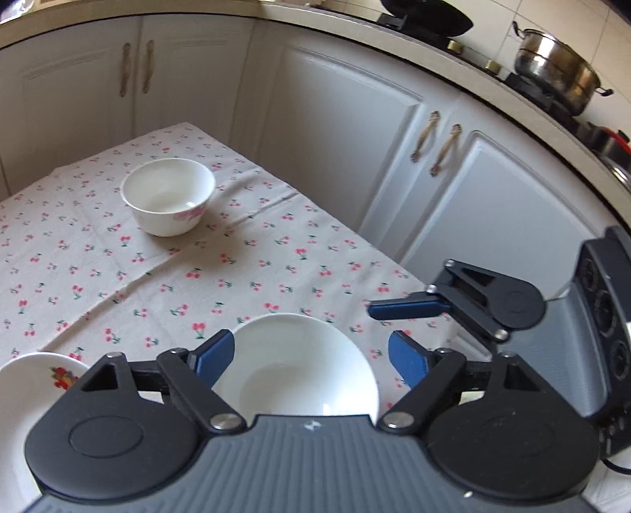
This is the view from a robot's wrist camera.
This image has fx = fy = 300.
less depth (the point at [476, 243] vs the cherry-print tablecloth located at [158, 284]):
cherry-print tablecloth located at [158, 284]
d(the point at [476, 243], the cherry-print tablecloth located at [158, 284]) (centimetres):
68.7
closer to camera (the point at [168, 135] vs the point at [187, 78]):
point at [168, 135]
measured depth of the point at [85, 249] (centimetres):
26.4
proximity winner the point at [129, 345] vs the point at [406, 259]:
point at [129, 345]
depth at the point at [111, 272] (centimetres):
25.9
